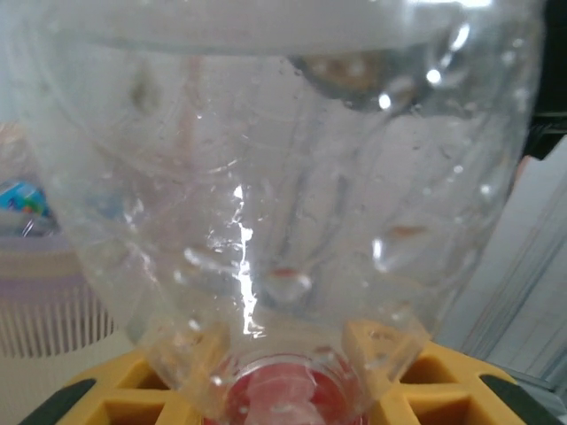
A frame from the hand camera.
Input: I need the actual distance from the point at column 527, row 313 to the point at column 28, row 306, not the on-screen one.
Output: About 69.6 cm.
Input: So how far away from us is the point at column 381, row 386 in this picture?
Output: About 6.0 cm.
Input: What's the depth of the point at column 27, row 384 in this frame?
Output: About 26.4 cm.
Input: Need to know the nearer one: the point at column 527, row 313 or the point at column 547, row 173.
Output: The point at column 547, row 173.
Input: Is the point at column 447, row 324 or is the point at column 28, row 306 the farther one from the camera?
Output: The point at column 447, row 324.
